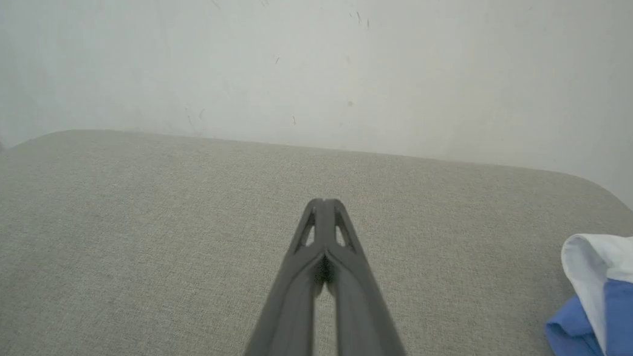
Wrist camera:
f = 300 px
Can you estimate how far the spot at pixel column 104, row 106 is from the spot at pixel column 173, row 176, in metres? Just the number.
0.539

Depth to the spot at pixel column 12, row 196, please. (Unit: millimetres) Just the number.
396

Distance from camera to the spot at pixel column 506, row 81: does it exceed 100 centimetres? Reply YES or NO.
NO

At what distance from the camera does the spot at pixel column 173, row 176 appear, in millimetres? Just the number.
429

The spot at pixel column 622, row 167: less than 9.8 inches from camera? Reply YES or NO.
NO

